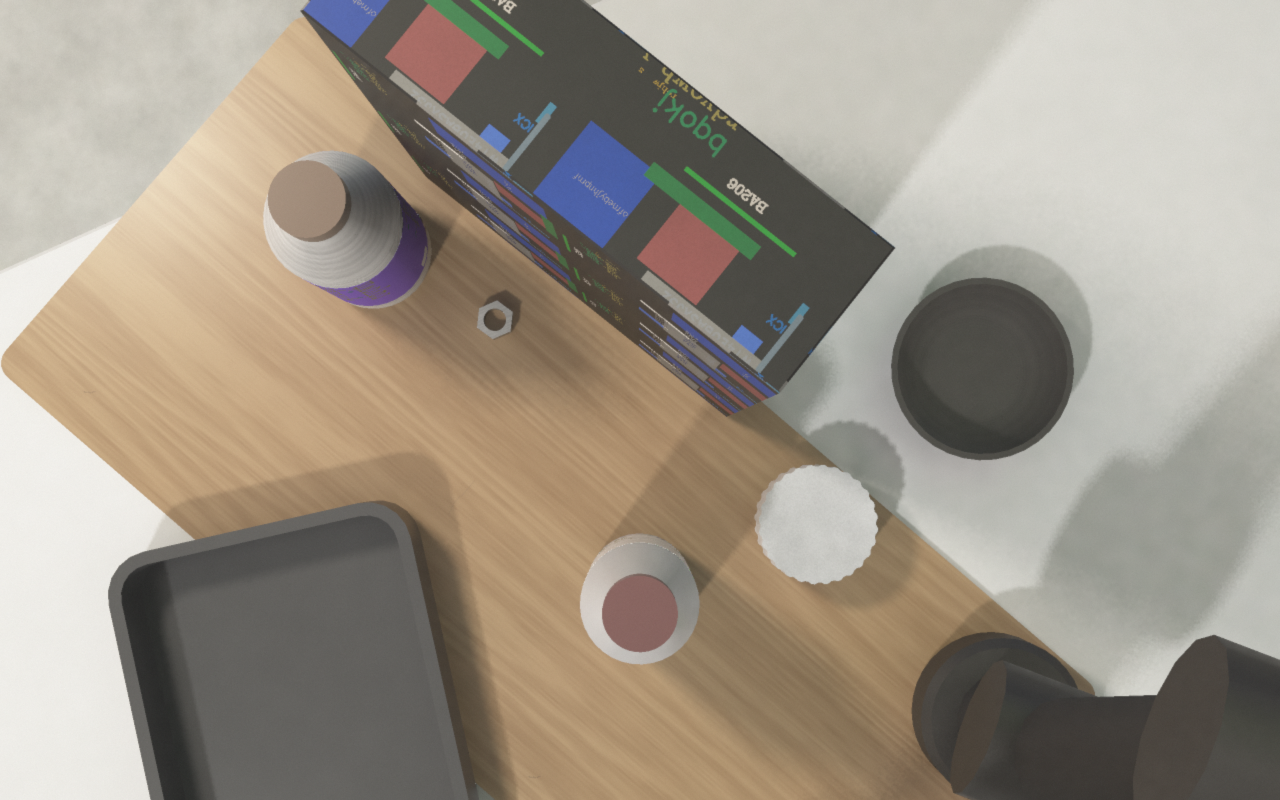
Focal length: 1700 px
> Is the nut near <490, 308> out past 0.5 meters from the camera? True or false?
True.
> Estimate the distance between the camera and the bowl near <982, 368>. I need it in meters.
0.814 meters.
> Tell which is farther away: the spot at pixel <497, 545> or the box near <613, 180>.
The spot at pixel <497, 545>.
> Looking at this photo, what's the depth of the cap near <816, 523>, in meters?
0.784 meters.
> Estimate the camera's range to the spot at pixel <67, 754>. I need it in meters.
0.811 meters.
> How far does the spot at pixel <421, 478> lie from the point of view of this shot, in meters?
0.813 meters.
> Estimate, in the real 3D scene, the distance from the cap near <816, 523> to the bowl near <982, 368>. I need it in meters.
0.114 meters.
